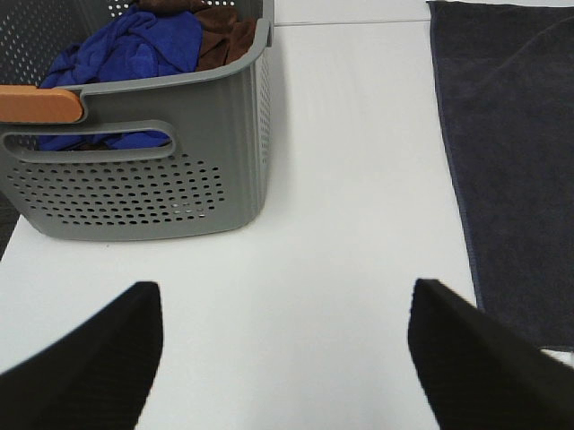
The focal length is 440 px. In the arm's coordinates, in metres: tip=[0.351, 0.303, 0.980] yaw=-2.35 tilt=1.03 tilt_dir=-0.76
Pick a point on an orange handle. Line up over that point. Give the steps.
Orange handle: pixel (24, 103)
Where the gripper would land: below the image
Gap right in the image ≈ -0.165 m
Gap up in the image ≈ 0.170 m
Image right, in the arm's axes = (cos(yaw), sin(yaw)) = (cos(-2.35), sin(-2.35)) = (-0.703, -0.711)
Image up, in the arm's axes = (-sin(yaw), cos(yaw)) = (0.711, -0.703)
Move = gap right × image right + gap up × image up = -0.165 × (-0.703, -0.711) + 0.170 × (0.711, -0.703) = (0.237, -0.002) m
Target = tip + move = (0.351, 0.303) + (0.237, -0.002) = (0.588, 0.301) m
Distance to move = √(0.237² + (-0.002)²) = 0.237 m
Lined up before moving (within 0.02 m)? 0.237 ≥ 0.02, so no
